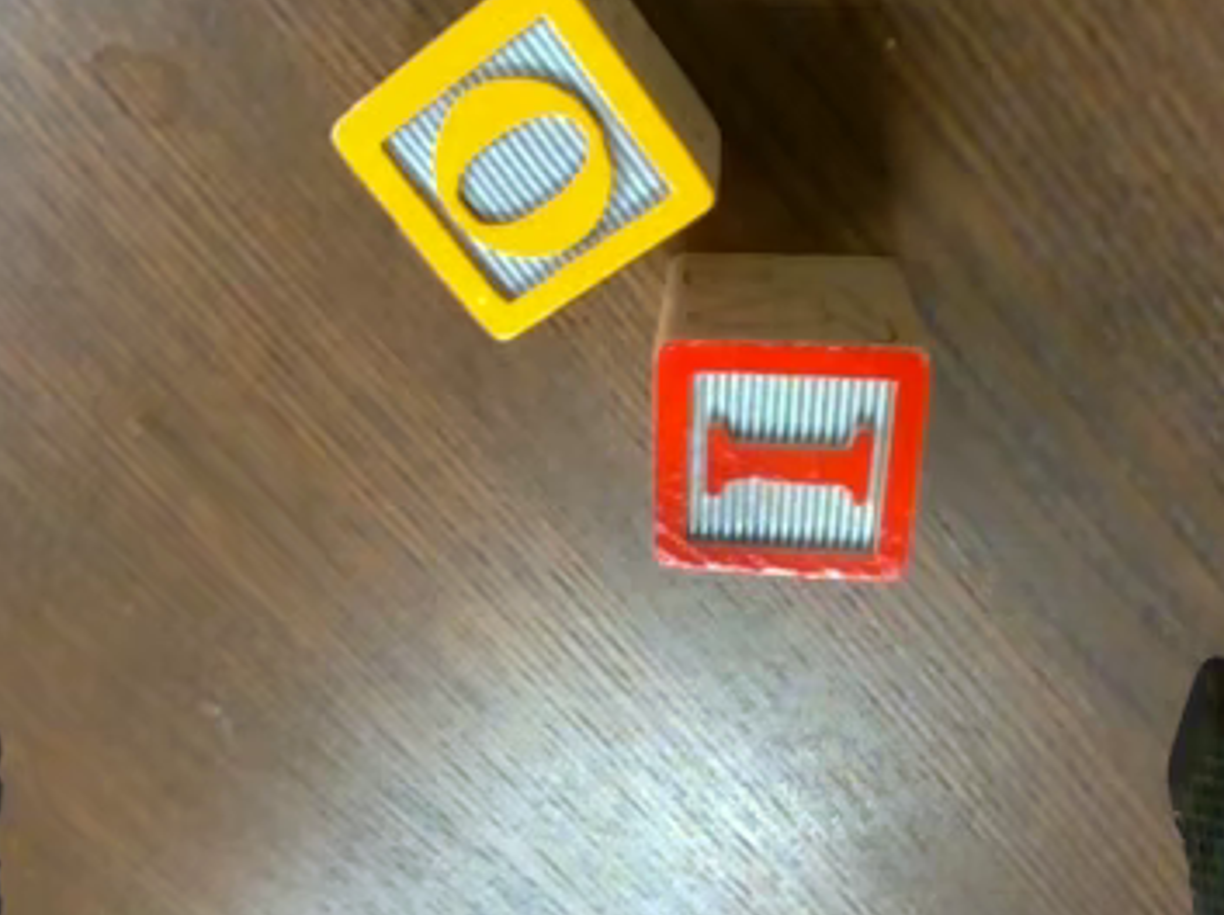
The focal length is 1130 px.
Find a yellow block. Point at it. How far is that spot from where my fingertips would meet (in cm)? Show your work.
Where the fingertips would meet: pixel (536, 754), depth: about 9.5 cm
Yellow block: pixel (553, 60), depth: about 11.4 cm
Forward = object depth - fingertip depth = 11.4 - 9.5 = 1.9 cm
Right of the fingertips: about 0.1 cm
Down from the fingertips: about -6.4 cm
Straight-line distance = sqrt(forward^2 + right^2 + down^2) = sqrt(1.9^2 + 0.1^2 + (-6.4)^2) = 6.7 cm
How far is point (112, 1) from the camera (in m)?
0.150
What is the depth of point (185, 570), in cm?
18.7
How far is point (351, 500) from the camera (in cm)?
17.6
